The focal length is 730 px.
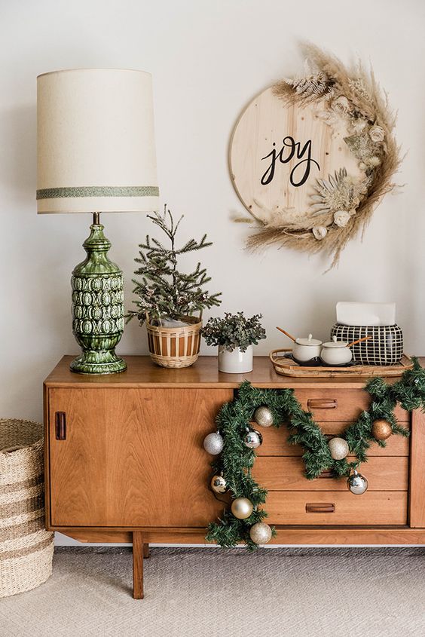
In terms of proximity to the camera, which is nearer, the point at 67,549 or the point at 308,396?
the point at 308,396

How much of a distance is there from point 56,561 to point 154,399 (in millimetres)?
885

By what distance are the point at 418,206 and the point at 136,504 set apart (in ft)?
4.85

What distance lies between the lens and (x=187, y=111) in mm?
2693

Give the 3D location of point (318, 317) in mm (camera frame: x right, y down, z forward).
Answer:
(404, -3, 2803)

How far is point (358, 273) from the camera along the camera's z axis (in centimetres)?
278

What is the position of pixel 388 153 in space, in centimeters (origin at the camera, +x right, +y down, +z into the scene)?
(64, -60, 268)

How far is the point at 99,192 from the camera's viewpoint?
2.30 meters

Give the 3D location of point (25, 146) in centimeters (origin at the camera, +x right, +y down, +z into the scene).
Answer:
(-69, -64, 272)

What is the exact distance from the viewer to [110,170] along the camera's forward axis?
2303 mm

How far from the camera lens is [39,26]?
2.67m

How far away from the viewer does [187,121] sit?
2.70m

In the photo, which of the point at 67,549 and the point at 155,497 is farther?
the point at 67,549

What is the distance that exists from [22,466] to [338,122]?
165 cm

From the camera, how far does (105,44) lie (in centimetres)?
267

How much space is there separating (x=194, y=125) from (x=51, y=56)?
0.58m

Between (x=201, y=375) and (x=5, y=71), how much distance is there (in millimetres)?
1324

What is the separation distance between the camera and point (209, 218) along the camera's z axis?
9.00ft

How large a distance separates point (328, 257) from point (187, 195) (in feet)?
1.90

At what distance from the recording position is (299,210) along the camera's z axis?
272 cm

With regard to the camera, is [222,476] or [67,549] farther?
[67,549]
